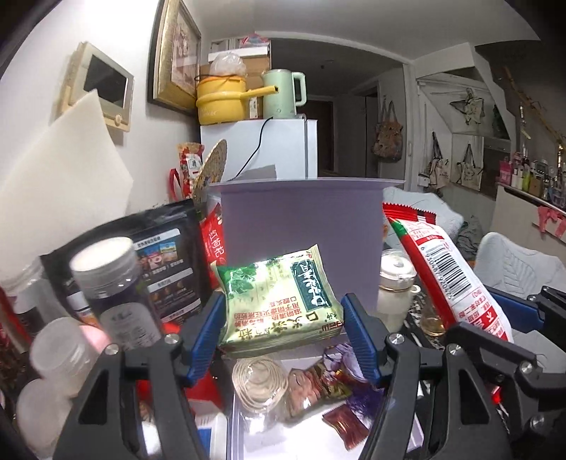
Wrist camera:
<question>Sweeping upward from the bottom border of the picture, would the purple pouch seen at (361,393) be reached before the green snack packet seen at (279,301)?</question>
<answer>Yes</answer>
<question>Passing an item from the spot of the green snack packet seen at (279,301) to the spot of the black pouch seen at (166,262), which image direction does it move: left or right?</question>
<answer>Left</answer>
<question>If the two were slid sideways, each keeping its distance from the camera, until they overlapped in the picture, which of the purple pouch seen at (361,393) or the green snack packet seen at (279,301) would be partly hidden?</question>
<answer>The purple pouch</answer>
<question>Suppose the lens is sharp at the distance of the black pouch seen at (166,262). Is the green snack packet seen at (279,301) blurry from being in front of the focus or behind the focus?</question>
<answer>In front of the focus</answer>
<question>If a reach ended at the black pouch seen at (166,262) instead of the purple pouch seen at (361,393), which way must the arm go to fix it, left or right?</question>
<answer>Right</answer>
